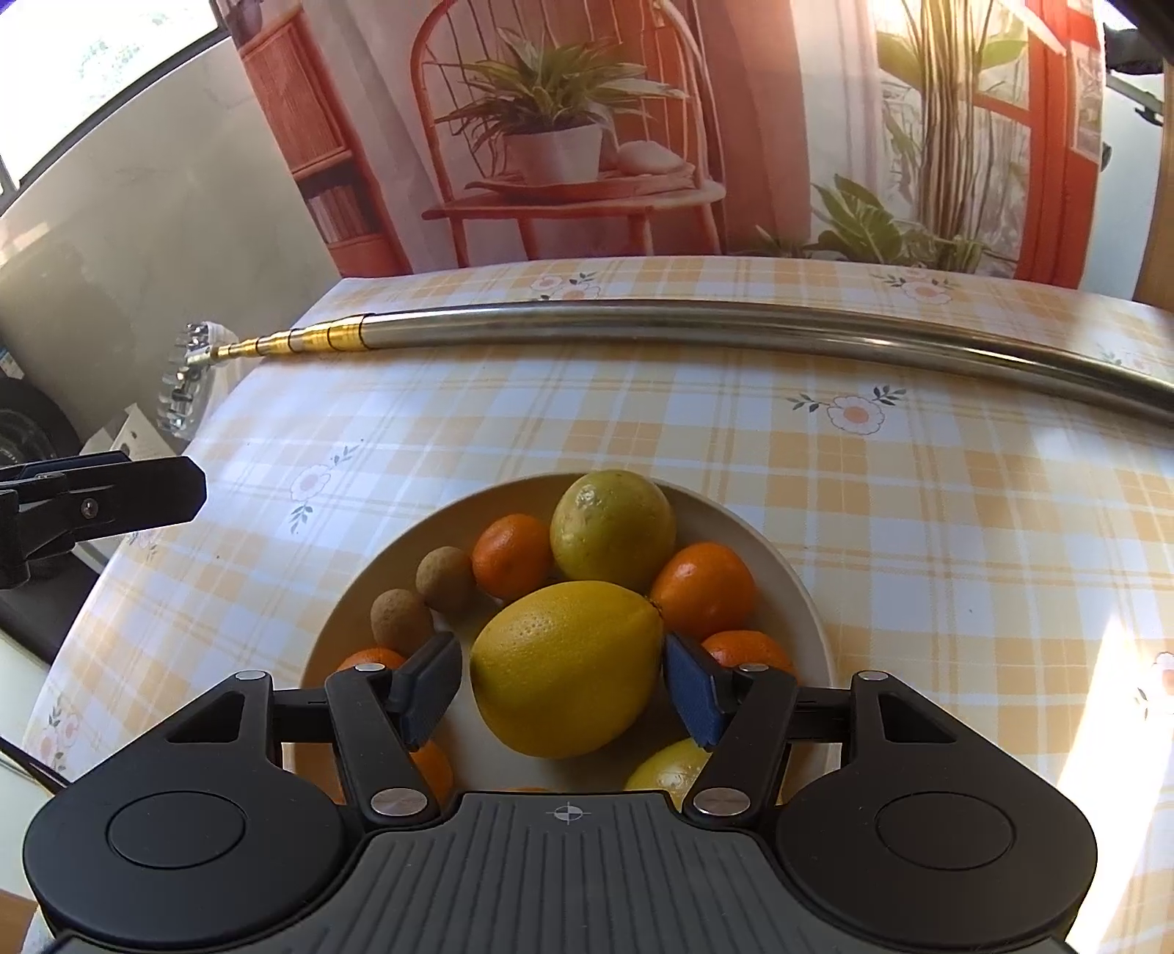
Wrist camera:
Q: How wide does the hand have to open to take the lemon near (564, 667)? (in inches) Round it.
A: 2 inches wide.
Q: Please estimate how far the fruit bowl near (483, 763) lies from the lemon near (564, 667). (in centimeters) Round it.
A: My estimate is 10 centimeters.
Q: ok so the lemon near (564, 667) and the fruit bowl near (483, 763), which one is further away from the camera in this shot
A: the fruit bowl
